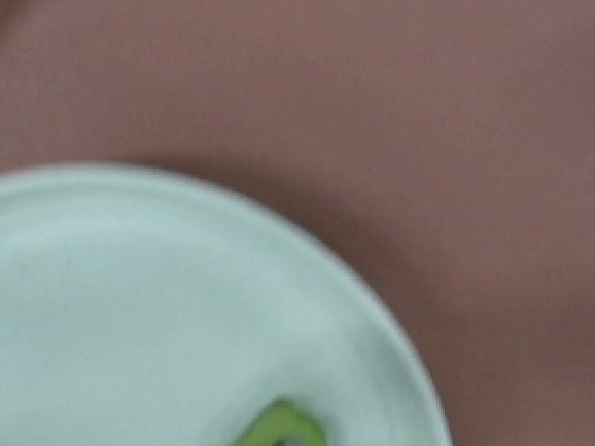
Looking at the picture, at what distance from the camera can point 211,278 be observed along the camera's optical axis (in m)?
0.234

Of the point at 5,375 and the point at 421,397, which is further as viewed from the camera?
the point at 5,375

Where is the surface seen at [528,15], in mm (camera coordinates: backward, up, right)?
(-221, 58, 64)

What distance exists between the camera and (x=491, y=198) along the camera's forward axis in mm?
230

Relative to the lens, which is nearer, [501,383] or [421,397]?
[421,397]

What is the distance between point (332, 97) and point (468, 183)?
4.6cm

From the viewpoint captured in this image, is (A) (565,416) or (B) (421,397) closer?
(B) (421,397)

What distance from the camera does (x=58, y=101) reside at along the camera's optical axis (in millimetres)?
231

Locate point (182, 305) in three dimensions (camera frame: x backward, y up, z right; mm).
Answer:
(-236, -24, -34)

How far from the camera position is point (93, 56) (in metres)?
0.228

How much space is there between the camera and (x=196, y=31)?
22.6 cm

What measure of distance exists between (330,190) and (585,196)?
73mm

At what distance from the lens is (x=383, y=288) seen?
0.236m

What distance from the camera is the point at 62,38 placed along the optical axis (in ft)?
0.747

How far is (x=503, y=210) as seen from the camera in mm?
231

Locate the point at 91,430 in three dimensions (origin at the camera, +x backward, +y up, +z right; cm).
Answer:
(-24.6, -6.4, -6.4)

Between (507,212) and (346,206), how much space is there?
0.151 ft

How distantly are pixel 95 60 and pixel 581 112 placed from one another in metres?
0.139

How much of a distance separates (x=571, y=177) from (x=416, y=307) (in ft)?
0.189

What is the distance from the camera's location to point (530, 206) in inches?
9.07

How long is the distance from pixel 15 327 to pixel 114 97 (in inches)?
3.00
